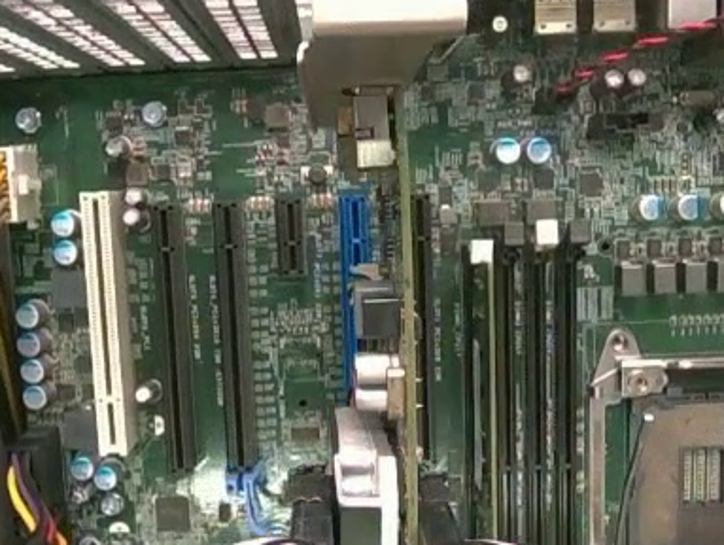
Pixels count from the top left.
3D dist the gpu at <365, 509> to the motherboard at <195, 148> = 15 cm
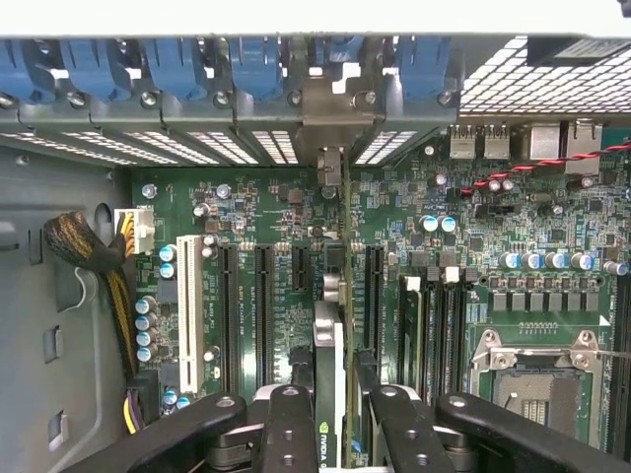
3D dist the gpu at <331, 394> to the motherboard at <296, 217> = 10 cm
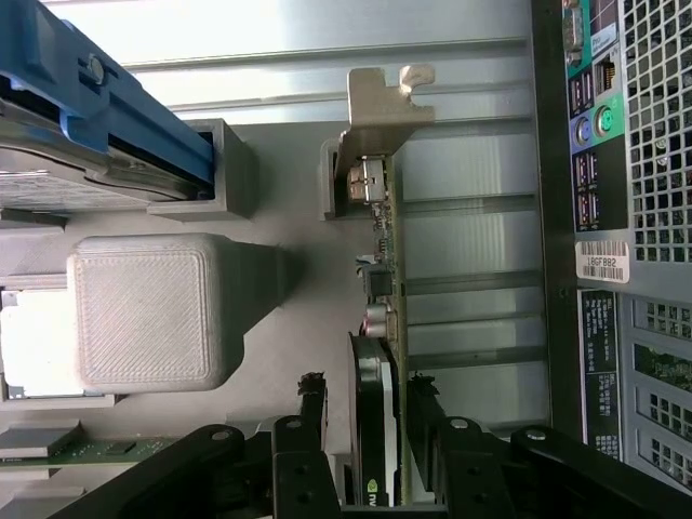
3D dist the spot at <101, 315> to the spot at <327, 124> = 16 cm
